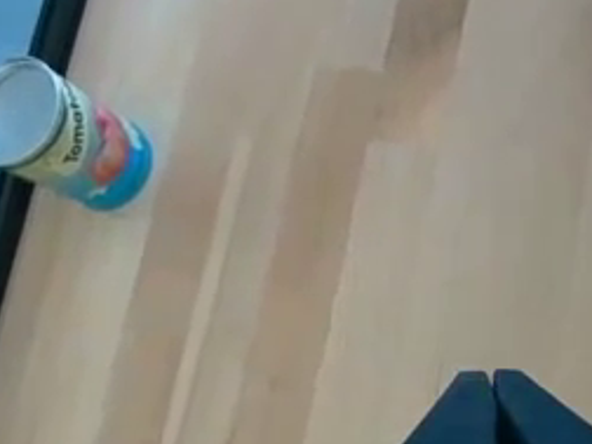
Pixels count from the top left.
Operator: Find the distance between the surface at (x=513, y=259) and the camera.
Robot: about 17.5 inches
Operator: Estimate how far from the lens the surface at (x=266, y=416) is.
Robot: about 18.7 inches
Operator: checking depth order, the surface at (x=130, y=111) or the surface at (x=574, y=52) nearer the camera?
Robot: the surface at (x=574, y=52)
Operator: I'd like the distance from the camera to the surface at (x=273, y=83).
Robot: about 21.1 inches
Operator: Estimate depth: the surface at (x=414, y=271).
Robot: about 18.3 inches
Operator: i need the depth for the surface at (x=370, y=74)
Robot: about 20.1 inches
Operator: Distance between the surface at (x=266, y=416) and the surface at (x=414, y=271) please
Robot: about 5.1 inches
